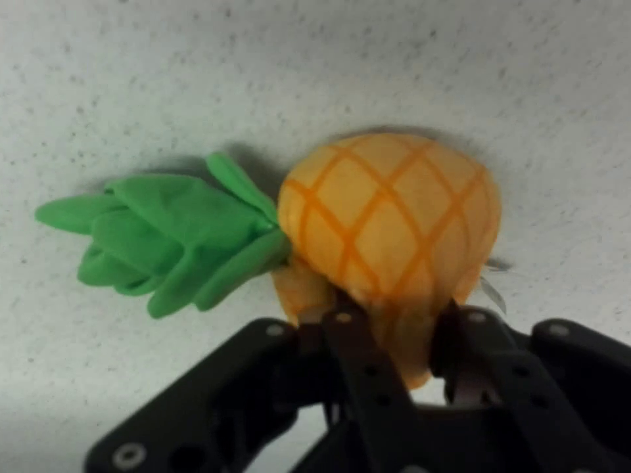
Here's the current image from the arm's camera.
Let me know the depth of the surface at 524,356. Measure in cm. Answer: 10.4 centimeters
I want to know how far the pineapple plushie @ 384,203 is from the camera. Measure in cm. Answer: 14.6 centimeters
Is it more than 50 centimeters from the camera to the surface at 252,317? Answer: no
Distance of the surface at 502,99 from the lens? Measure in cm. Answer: 18.1 centimeters
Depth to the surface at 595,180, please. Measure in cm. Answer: 20.8 centimeters
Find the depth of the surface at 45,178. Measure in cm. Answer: 17.7 centimeters
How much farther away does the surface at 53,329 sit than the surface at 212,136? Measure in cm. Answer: 4.8 centimeters
